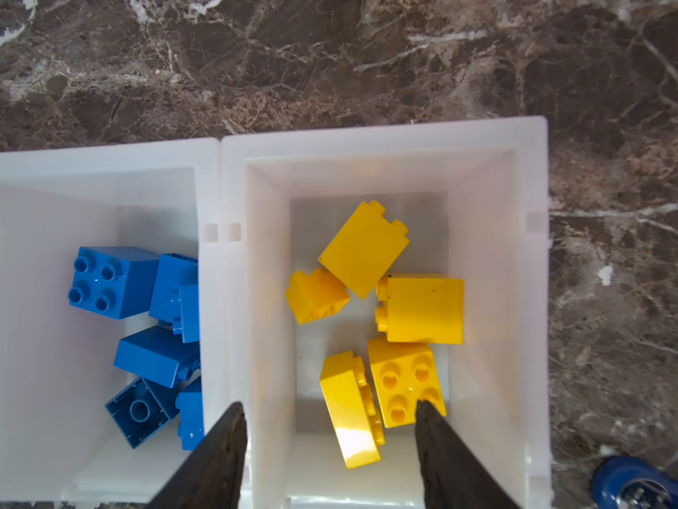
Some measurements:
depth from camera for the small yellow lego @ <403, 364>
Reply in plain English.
I'd estimate 143 mm.

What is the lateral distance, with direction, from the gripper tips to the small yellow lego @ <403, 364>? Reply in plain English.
Roughly 39 mm to the right.

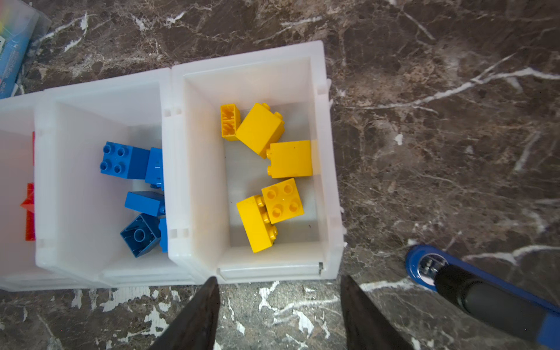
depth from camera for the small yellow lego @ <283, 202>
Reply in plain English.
I'd estimate 178 mm.

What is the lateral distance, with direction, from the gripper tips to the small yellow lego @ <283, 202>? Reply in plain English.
Roughly 6 mm to the right.

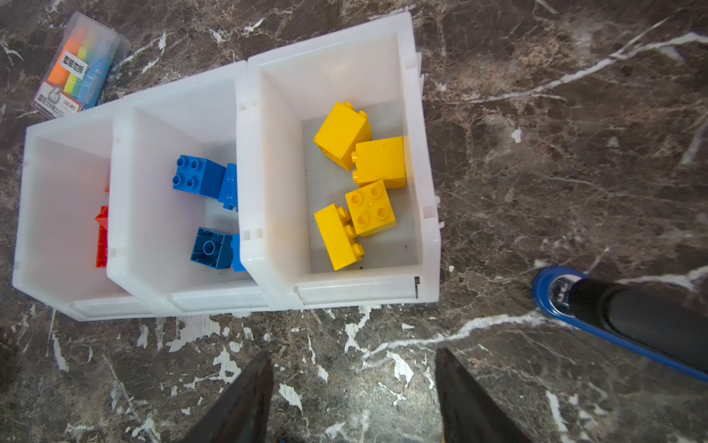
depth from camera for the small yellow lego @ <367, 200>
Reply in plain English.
I'd estimate 192 mm.

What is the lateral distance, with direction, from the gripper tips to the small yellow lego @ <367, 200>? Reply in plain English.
Roughly 14 mm to the right.

